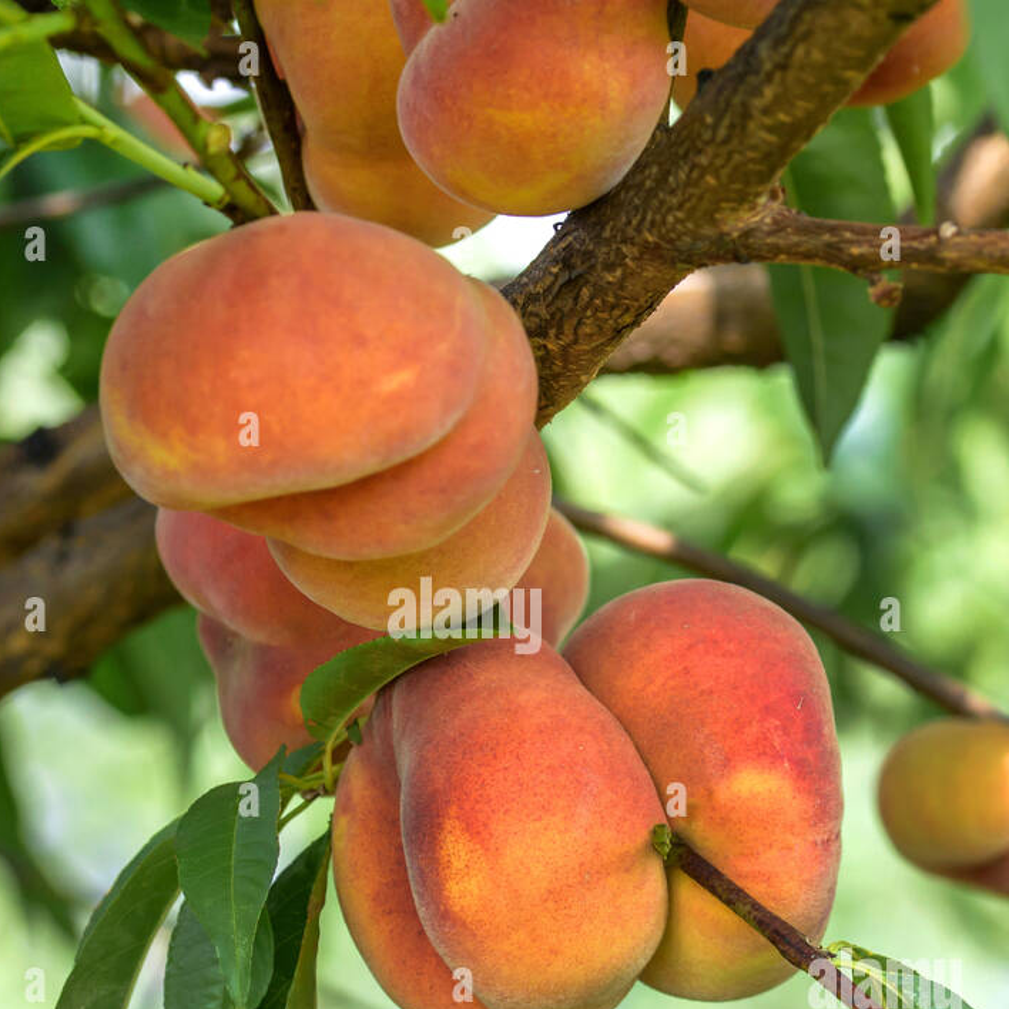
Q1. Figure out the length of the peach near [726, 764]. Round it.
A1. 3 inches

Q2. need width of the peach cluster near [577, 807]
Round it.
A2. 4 inches

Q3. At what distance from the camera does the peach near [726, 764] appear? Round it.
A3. 17 inches

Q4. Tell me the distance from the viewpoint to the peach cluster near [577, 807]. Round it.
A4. 16 inches

